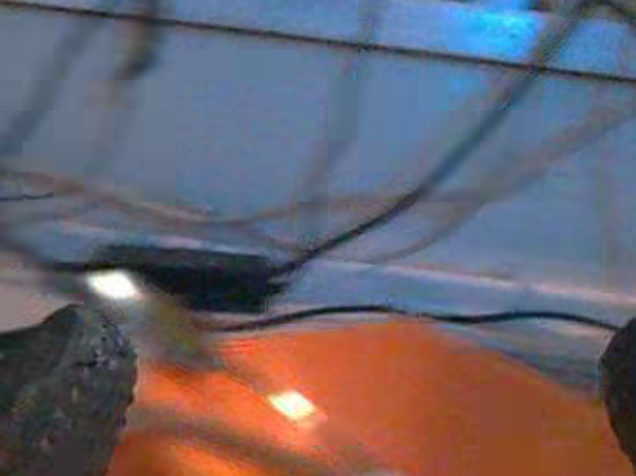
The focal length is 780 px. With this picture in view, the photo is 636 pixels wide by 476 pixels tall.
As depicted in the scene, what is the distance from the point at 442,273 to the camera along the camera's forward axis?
59.5 centimetres

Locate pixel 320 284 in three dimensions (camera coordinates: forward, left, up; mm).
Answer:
(590, -2, -37)

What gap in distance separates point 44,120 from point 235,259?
7.00 inches

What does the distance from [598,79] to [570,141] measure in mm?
46

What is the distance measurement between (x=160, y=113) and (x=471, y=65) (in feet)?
0.74

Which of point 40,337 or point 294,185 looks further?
point 294,185

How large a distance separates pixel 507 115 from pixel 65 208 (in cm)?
33.7

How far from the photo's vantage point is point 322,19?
543 mm

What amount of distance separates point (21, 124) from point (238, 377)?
1.152 feet

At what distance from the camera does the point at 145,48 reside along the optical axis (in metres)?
0.56

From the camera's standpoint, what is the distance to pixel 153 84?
1.862 feet

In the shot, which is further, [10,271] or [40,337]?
[10,271]

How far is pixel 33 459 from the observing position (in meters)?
0.07

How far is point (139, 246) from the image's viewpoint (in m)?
0.58

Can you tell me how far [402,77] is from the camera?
1.809 ft

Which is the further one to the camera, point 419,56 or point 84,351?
point 419,56

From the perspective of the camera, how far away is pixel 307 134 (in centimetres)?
56.5

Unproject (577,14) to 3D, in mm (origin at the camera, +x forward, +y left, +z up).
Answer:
(542, -179, 153)

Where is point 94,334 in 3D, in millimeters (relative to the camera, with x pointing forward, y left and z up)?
(90, 26, -12)

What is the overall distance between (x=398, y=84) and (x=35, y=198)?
288mm

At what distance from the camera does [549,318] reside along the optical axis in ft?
1.94
